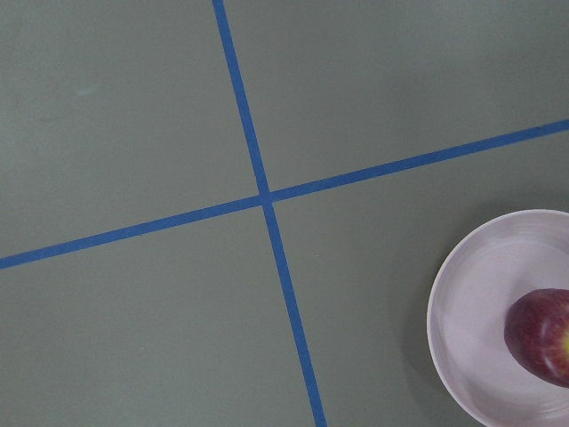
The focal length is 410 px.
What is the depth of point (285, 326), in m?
0.387
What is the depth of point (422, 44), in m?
0.397
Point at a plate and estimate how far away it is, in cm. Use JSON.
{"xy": [514, 255], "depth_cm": 38.0}
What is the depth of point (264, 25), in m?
0.400
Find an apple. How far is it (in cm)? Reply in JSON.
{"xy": [536, 329], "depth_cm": 32.3}
